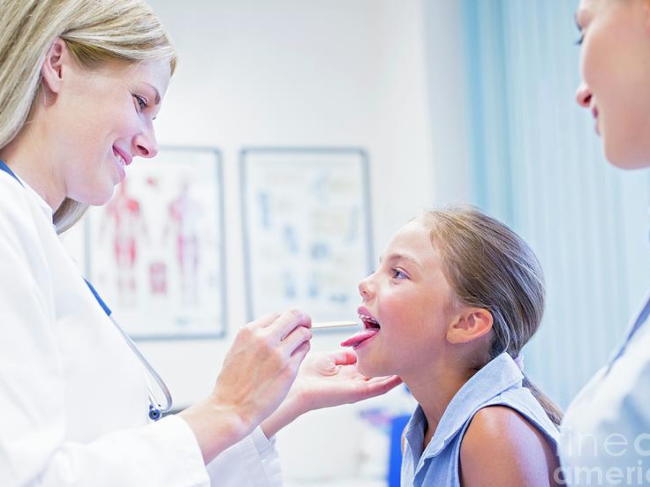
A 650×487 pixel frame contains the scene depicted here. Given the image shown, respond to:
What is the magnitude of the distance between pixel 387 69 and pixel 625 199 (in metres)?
1.68

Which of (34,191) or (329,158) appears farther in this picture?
(329,158)

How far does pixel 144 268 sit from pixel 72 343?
2839 millimetres

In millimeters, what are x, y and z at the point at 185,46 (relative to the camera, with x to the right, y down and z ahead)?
(-710, -1001, 4144)

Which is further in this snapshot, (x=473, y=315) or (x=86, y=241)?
(x=86, y=241)

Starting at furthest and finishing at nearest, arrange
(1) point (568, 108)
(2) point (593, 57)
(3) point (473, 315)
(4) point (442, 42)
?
(4) point (442, 42), (1) point (568, 108), (3) point (473, 315), (2) point (593, 57)

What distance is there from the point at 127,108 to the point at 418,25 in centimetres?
290

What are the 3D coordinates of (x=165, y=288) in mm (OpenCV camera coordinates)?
(-775, 221, 3961)

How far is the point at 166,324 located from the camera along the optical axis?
13.0 ft

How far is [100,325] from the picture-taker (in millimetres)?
1197

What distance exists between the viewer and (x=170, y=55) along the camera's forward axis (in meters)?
1.45

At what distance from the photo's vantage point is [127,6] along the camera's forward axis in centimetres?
136

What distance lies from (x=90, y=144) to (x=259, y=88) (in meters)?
3.00

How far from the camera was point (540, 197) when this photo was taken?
11.6 feet

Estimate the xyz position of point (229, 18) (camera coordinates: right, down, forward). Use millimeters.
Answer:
(-494, -1158, 4214)

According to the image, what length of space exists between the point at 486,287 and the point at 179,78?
9.42ft

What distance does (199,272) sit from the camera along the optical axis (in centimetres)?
403

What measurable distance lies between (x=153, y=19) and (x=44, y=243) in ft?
1.53

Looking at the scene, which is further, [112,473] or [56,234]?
[56,234]

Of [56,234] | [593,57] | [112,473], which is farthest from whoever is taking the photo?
[56,234]

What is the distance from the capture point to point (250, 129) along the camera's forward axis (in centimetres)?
420

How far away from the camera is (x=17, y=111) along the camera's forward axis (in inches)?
48.4

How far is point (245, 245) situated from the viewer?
4.12 m
